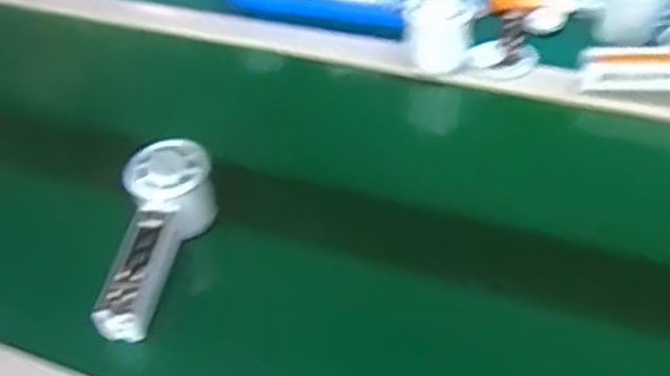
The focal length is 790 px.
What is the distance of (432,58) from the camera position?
754mm

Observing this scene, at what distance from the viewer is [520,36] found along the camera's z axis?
77.3cm

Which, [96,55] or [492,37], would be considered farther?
[96,55]

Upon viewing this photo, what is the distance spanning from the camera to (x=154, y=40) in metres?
1.199

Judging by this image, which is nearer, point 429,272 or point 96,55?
point 429,272

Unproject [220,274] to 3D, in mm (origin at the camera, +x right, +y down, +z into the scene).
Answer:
(-90, 68, 618)

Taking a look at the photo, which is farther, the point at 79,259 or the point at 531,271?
the point at 79,259

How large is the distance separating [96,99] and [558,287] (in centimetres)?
91.7

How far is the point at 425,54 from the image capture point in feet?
2.482

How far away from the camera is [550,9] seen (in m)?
0.793

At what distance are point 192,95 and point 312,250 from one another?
723mm

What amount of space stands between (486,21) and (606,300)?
1.084 feet

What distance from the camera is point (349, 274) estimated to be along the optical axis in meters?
0.619

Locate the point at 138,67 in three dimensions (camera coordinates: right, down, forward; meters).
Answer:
(-0.314, -0.193, 1.249)

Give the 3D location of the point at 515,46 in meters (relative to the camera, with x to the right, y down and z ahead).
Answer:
(0.170, -0.133, 0.760)

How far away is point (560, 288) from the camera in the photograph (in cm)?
57.2

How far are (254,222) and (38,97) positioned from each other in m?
0.787

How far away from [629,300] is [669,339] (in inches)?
1.39

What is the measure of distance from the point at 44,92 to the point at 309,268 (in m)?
0.806

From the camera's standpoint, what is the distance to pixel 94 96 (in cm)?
126.8

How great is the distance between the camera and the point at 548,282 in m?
0.575

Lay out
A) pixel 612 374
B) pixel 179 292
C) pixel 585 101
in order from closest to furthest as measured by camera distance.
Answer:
1. pixel 612 374
2. pixel 179 292
3. pixel 585 101

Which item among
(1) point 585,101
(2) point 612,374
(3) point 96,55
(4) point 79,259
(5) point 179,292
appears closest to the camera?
(2) point 612,374
